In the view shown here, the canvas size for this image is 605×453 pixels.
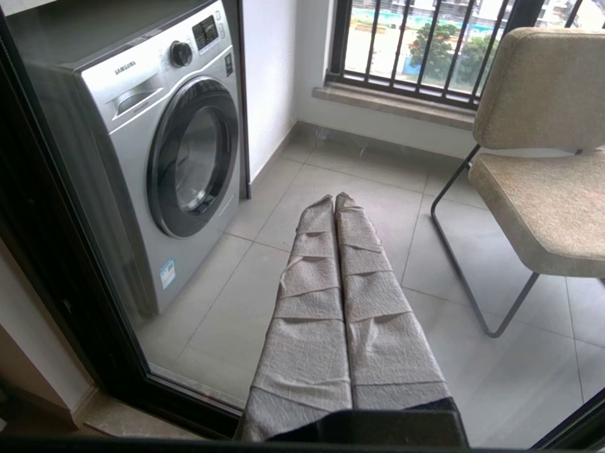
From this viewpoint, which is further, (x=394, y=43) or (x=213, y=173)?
(x=394, y=43)

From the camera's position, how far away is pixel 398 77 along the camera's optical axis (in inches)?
75.17

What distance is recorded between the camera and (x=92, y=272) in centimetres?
77.9

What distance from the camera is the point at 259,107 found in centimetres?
160.6

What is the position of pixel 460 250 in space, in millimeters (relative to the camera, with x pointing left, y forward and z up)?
(-609, 1581, -96)

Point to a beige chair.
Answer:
(575, 177)

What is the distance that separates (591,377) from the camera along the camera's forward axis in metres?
1.240

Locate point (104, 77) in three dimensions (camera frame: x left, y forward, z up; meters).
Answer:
(0.399, 0.813, 0.300)

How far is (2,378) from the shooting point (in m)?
1.066

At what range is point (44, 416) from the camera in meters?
1.085

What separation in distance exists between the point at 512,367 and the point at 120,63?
1354 millimetres

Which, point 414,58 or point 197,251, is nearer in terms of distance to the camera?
point 197,251

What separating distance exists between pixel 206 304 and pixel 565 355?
1.168m

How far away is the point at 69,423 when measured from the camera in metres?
1.061

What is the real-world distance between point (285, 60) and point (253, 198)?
0.610 m

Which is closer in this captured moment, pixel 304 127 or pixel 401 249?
pixel 401 249

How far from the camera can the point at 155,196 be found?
1037 mm

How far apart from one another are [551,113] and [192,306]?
1369mm

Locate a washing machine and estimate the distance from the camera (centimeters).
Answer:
[146,158], 97.3 centimeters
